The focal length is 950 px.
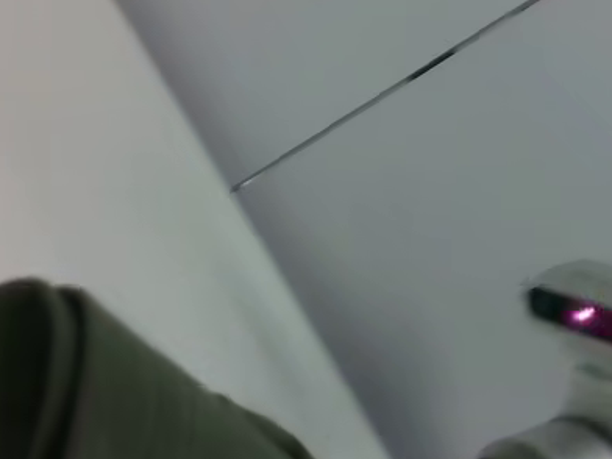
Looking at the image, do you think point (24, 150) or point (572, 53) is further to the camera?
point (572, 53)

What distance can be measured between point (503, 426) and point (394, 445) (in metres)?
0.092

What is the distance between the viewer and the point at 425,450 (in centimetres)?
77.8

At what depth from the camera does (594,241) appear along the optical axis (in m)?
0.712

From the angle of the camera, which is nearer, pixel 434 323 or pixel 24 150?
pixel 24 150

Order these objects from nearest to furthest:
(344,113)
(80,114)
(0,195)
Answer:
(0,195), (80,114), (344,113)

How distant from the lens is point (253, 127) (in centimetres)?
77.6

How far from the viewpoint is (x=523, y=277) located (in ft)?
2.399

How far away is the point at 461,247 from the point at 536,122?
11.1 centimetres

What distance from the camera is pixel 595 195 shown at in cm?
70.6

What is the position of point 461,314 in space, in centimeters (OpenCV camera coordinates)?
(12.3, 6.8, 75.2)

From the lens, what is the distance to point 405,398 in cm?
77.7

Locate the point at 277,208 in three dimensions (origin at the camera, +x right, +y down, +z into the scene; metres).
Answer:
(-0.024, -0.017, 0.782)

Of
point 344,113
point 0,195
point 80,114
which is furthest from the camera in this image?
point 344,113

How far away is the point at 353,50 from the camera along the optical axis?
742mm

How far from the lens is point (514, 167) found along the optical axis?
2.364ft

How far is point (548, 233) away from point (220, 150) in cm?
27.1

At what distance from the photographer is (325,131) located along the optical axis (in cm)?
75.9

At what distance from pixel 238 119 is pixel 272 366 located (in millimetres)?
218

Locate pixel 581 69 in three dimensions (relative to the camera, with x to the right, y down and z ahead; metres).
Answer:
(0.199, -0.116, 0.695)

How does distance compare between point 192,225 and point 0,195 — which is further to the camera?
point 192,225

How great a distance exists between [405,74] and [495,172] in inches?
4.03

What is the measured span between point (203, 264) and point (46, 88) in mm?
156
